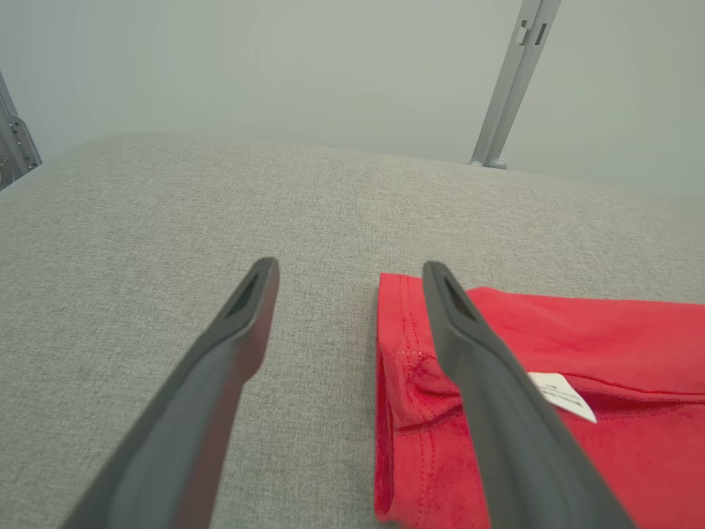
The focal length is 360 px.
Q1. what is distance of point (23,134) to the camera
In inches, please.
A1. It's roughly 26.2 inches from the lens.

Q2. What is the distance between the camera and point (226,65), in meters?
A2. The depth is 0.612 meters.

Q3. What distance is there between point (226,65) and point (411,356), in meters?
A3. I get 0.650 meters.

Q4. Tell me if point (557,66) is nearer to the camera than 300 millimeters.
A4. no

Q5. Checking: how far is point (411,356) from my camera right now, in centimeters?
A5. It's 16.0 centimeters away.

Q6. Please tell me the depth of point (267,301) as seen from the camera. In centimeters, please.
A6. Close to 8.8 centimeters.

